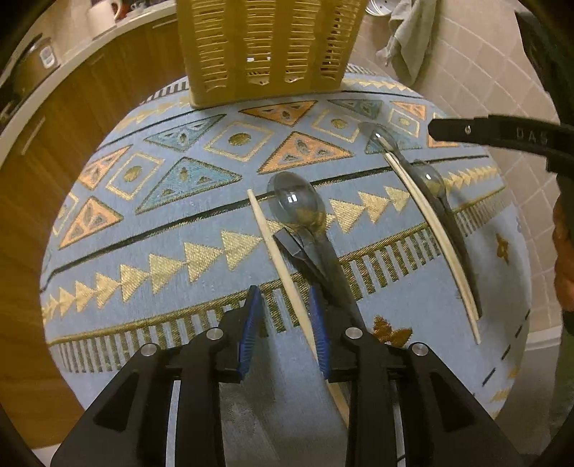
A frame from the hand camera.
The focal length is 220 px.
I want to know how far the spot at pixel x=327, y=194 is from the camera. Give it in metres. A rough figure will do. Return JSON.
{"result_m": 0.17}

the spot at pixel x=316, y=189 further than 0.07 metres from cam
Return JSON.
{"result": true}

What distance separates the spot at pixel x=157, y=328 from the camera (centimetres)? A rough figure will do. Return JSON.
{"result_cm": 12}

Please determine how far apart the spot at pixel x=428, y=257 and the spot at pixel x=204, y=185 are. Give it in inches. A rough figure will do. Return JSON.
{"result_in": 7}

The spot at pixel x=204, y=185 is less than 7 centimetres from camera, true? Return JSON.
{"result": false}

